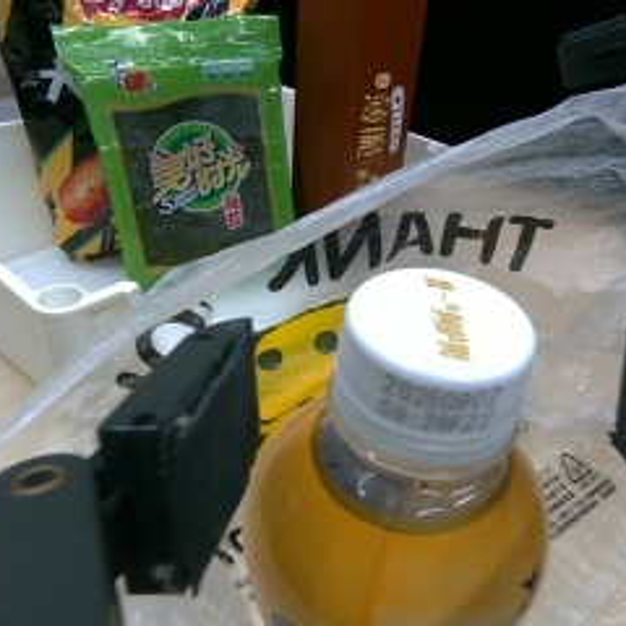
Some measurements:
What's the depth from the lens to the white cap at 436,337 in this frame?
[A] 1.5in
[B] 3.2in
[B]
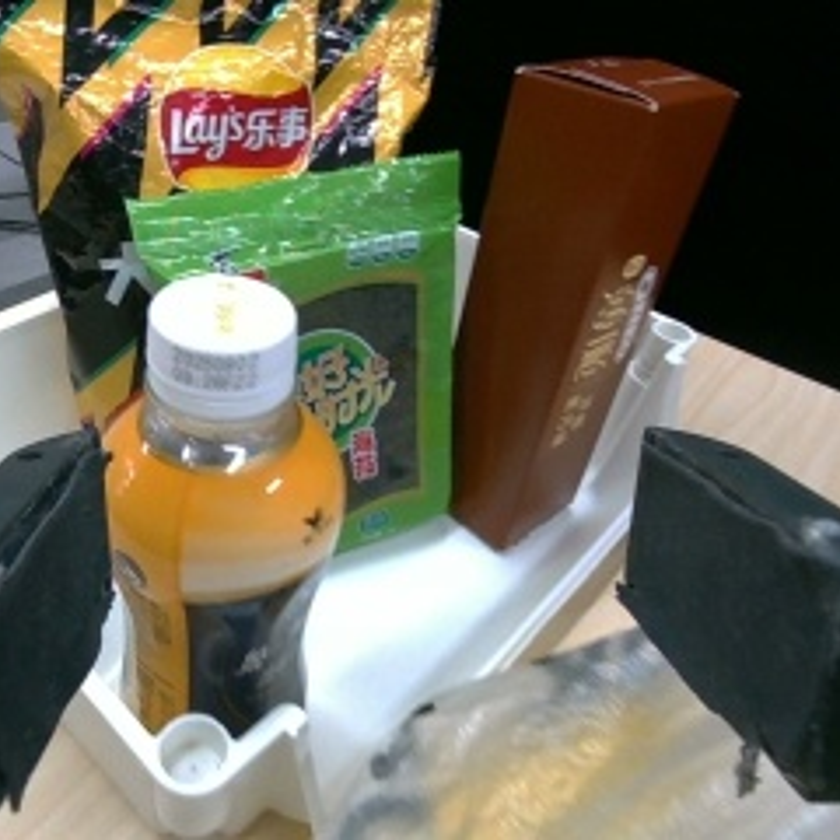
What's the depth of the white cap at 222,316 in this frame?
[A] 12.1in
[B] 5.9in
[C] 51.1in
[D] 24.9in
[B]
